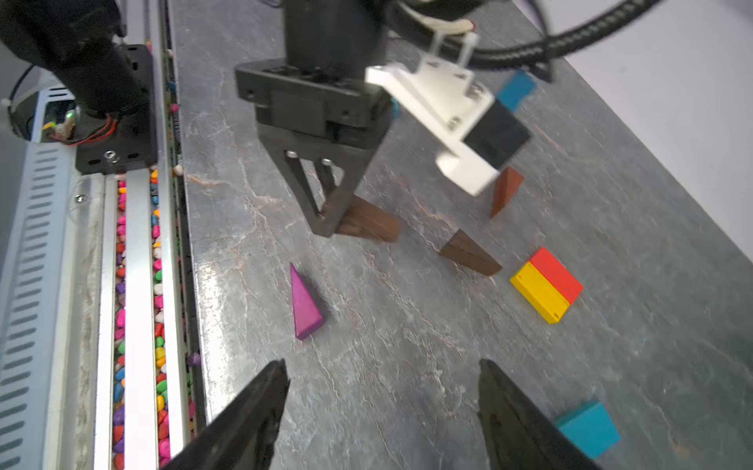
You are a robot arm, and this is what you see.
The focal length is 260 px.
Q: Tell me how far the end effector's fingertips are from the yellow brick located at (537,297). (in inches) Just the number.
A: 10.3
Q: Give the lateral move that would center the gripper on the red brick located at (556,274). (in inches)
A: 8.1 right
Q: tcp to the red brick located at (556,274) along the approach axis, how far
(in inches) Just the number.
A: 7.5
